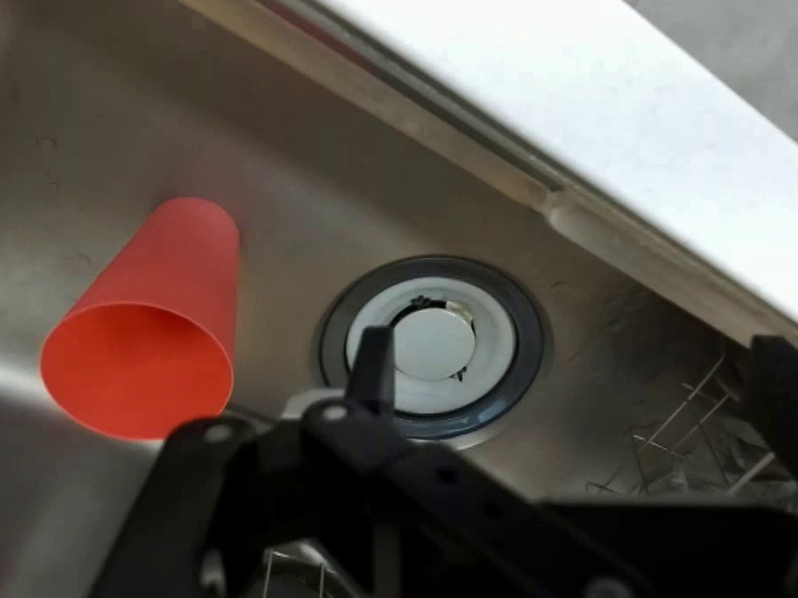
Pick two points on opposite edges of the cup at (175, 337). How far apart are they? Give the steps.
Physical span ≈ 8.8 cm
Opposite edges: (100, 273), (232, 385)
Span in the image = sqrt((232 - 100)^2 + (385 - 273)^2) = 173 px
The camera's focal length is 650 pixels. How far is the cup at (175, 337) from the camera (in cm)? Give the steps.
Depth = focal length * physical span / span in the image = 650 * 8.8 / 173 = 33.1 cm
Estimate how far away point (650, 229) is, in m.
0.26
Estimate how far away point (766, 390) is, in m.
0.15
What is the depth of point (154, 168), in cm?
42.4
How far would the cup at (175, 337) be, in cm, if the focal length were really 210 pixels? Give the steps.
Depth = focal length * physical span / span in the image = 210 * 8.8 / 173 = 10.7 cm
